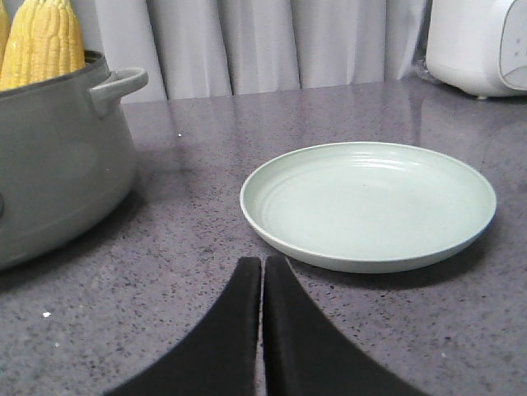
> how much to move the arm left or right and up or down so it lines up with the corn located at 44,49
Left: 7.6 inches and up: 2.0 inches
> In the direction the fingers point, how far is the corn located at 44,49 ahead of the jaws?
Around 11.4 inches
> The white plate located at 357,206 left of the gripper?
Nope
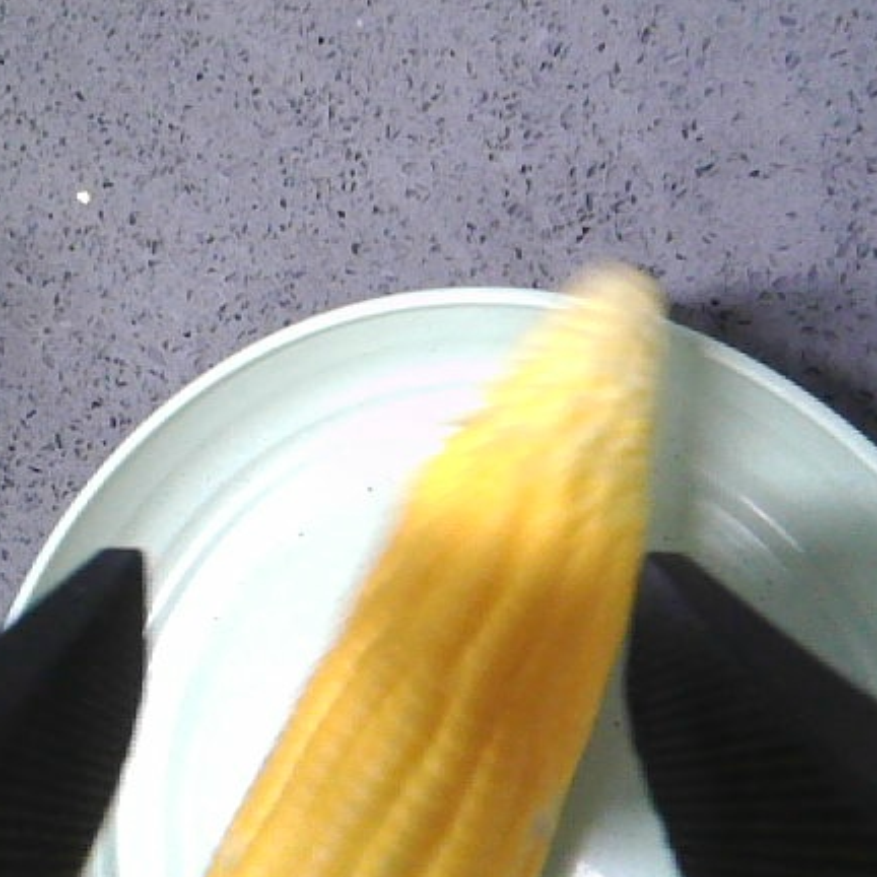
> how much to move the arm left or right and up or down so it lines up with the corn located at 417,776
Right: 0.1 inches and down: 1.4 inches
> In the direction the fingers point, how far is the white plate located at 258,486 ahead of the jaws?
Around 3.5 inches
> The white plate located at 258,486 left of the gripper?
Yep
